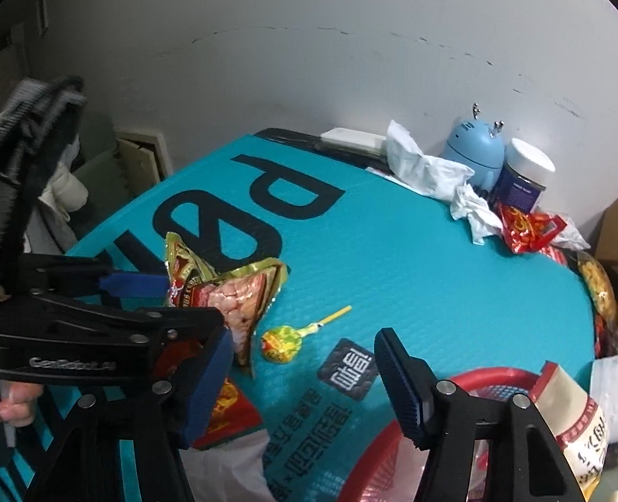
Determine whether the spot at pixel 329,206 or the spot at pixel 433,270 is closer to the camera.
The spot at pixel 433,270.

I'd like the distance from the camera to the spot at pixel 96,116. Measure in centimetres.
Its depth is about 79.5 centimeters.

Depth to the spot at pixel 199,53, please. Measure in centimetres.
45.3 centimeters from the camera.

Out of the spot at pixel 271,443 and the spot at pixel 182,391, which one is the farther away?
Farther: the spot at pixel 271,443

